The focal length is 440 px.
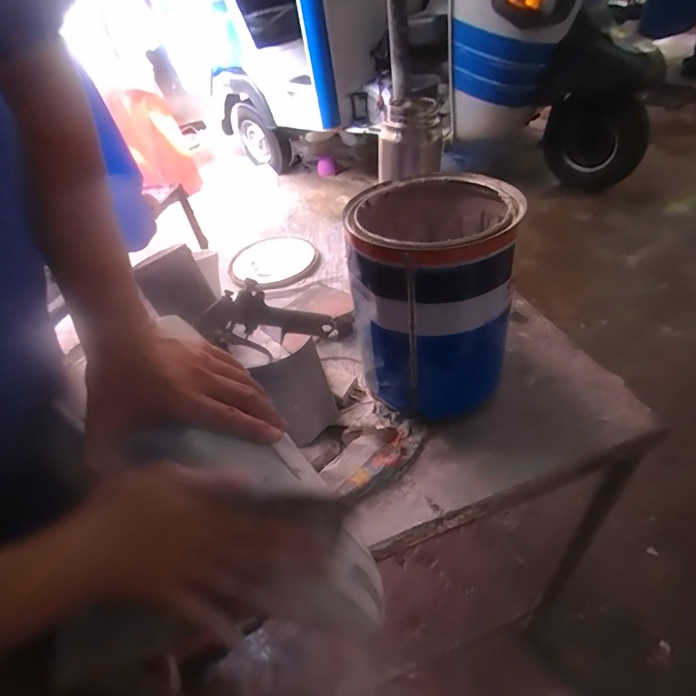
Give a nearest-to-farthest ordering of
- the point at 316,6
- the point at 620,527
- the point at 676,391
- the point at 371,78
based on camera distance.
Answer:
1. the point at 620,527
2. the point at 676,391
3. the point at 316,6
4. the point at 371,78

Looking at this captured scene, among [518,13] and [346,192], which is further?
[346,192]

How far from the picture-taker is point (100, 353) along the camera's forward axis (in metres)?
0.366

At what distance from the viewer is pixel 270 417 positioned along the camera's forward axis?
0.401m

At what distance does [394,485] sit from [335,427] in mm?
92

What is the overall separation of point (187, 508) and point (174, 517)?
11mm

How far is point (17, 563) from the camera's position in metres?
0.271

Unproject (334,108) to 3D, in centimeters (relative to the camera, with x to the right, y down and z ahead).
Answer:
(-7.1, -124.4, 229.3)

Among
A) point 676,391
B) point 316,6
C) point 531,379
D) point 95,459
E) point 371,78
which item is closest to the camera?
point 95,459

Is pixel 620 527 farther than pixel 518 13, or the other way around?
pixel 518 13

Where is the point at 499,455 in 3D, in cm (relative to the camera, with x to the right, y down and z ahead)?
(15.3, 10.9, 44.7)

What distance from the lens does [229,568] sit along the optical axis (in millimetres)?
340

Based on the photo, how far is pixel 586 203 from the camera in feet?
7.061

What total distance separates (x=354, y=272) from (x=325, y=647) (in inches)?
35.10

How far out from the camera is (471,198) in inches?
18.10

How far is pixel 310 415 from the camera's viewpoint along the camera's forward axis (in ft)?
1.616

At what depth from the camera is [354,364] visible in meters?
0.557

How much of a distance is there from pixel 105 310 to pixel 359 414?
0.272 metres

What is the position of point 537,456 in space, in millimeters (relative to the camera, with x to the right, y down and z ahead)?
(187, 107, 435)

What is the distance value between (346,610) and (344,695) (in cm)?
71.1

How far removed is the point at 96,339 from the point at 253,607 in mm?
252

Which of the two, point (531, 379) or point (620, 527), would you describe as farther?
point (620, 527)

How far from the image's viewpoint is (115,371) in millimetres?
367
